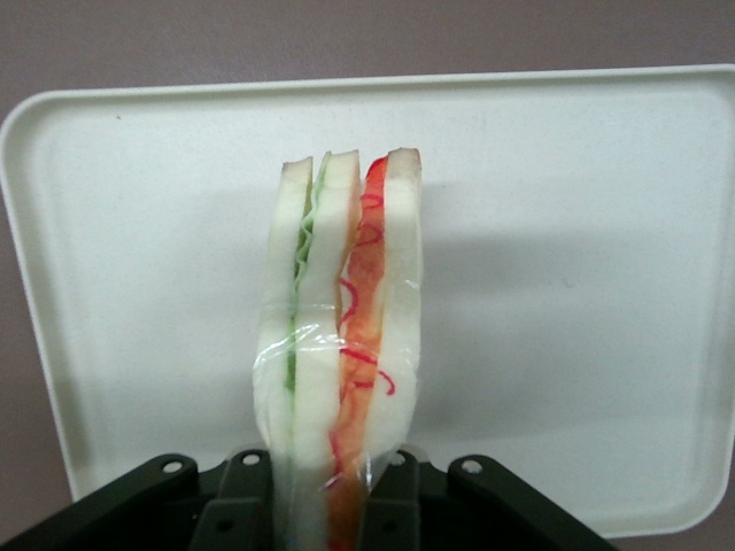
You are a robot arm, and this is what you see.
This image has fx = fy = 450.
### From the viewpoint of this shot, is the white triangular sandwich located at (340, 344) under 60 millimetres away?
no

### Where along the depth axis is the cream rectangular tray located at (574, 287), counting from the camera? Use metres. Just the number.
0.244

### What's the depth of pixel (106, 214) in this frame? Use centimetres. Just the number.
22.3

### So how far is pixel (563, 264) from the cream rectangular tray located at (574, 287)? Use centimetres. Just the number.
1.5

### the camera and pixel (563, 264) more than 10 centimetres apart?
yes

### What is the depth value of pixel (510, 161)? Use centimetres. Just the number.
22.7

